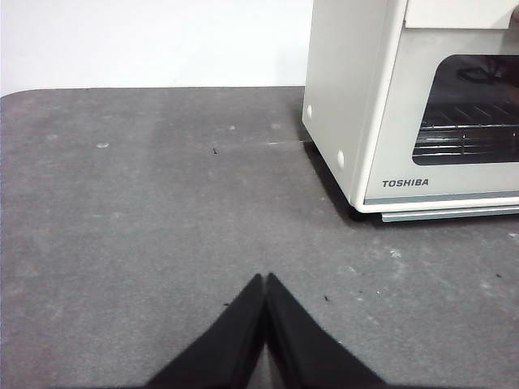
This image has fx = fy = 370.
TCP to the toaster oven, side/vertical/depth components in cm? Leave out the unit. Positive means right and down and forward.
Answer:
10.6, -3.9, 17.2
